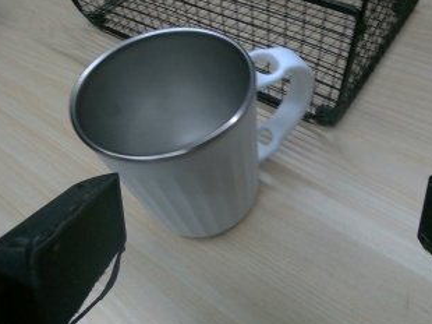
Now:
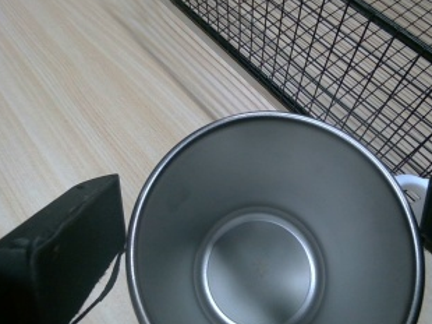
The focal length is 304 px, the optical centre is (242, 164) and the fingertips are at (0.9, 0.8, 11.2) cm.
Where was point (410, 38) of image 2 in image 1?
out of view
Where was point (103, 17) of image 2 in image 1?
[48, 54]
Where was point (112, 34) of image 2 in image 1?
[58, 63]
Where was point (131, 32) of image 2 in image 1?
[74, 58]
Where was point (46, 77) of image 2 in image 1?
[8, 105]
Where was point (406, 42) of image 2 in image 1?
out of view
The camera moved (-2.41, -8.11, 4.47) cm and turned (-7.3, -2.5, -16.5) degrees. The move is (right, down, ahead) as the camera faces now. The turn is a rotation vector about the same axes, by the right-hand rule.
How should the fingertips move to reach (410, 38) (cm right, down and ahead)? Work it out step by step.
Same point in image 1: out of view, so can't triangulate
Estimated depth ~ 12.3 cm
Right of the camera = (x - centre x) * depth / focal length = (410 - 242) * 12.3 / 304 = 6.8 cm
Down from the camera = (y - centre y) * depth / focal length = (38 - 164) * 12.3 / 304 = -5.1 cm
From the fingertips = (right, down, depth) - fingertips = (6.8, -5.1, 12.3) - (0.9, 0.8, 11.2) = (5.9, -5.9, 1.1) cm
Would closing now pinch that exact spot? no
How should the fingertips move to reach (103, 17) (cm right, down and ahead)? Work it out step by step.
Same point in image 1: (48, 54)
Lens distortion: small
Corrected for the turn = (48, 54) rotated by (7.3, 2.5, 16.5) degrees = (100, -41)
Shift in y = -41 - 17 = -58 px
Pixels from centre = -41 - 164 = -205 px
Depth = (focal length * move down - pixels from centre * move ahead) / shift = (304 * (-8.11) - (-205) * 4.47) / (-58) = (-2465.44 - (-916.35)) / (-58) = -1549.09 / (-58) = 26.7 cm
Right of the camera = (x - centre x) * depth / focal length = (103 - 242) * 26.7 / 304 = -12.2 cm
Down from the camera = (y - centre y) * depth / focal length = (17 - 164) * 26.7 / 304 = -12.9 cm
From the fingertips = (right, down, depth) - fingertips = (-12.2, -12.9, 26.7) - (0.9, 0.8, 11.2) = (-13.1, -13.7, 15.5) cm
Would closing now pinch that exact spot? no
